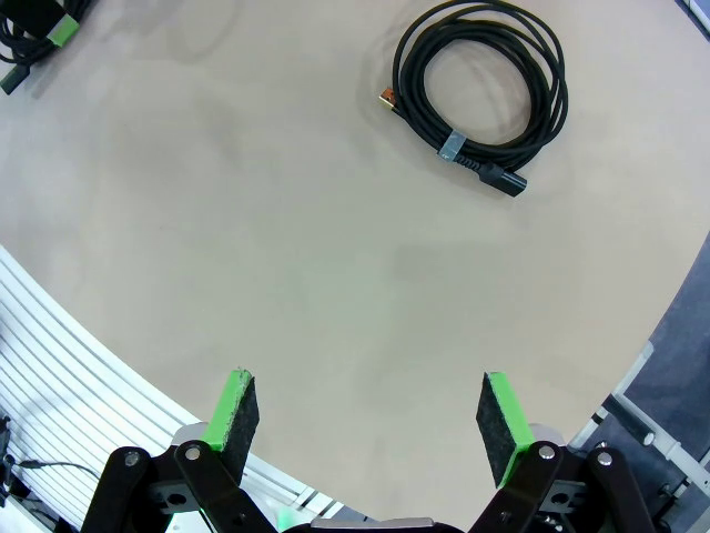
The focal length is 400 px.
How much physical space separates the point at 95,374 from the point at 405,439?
0.428 metres

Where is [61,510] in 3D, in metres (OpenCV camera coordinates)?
(-0.573, 0.456, 0.526)

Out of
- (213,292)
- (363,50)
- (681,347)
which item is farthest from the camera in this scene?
(681,347)

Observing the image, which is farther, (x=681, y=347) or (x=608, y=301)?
(x=681, y=347)

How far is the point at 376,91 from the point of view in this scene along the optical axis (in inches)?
10.50

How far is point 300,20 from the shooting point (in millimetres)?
255

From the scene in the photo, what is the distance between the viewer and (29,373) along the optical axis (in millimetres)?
469

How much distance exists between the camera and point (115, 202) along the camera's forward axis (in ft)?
0.918

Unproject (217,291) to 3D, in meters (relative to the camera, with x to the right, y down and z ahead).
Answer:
(-0.105, 0.012, 0.293)

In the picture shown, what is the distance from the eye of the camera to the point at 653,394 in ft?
4.266

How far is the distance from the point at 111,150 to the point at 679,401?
6.730ft

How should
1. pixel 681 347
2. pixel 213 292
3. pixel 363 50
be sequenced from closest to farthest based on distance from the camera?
pixel 363 50
pixel 213 292
pixel 681 347

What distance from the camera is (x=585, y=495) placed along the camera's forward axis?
0.273 ft

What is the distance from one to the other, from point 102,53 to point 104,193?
125 millimetres

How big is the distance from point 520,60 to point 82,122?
35.8cm

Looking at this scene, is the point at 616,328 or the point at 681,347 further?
the point at 681,347

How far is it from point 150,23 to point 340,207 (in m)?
0.225

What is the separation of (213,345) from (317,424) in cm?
10.6

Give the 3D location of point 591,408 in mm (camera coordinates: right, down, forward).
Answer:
(219, 123, 315)

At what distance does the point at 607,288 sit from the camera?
0.294 m

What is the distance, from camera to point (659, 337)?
1.246 m

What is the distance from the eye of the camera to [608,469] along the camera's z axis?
0.263 ft

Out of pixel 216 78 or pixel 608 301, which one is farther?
pixel 608 301
